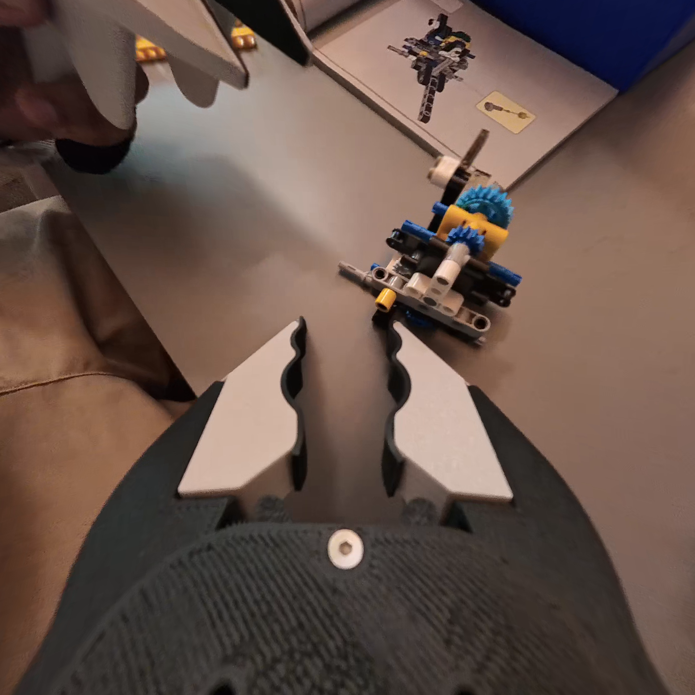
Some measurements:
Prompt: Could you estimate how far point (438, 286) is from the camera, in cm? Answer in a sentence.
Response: The distance between the lens and point (438, 286) is 11.0 centimetres.

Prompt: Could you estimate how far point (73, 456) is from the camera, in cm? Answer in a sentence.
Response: The distance between the lens and point (73, 456) is 16.5 centimetres.

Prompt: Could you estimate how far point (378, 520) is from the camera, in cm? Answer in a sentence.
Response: The distance between the lens and point (378, 520) is 13.2 centimetres.

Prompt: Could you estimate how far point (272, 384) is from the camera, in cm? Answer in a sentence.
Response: The distance between the lens and point (272, 384) is 9.1 centimetres.

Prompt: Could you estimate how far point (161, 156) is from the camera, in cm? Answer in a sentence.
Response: The distance between the lens and point (161, 156) is 19.1 centimetres.

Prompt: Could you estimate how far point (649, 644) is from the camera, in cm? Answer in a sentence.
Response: The distance between the lens and point (649, 644) is 11.8 centimetres.

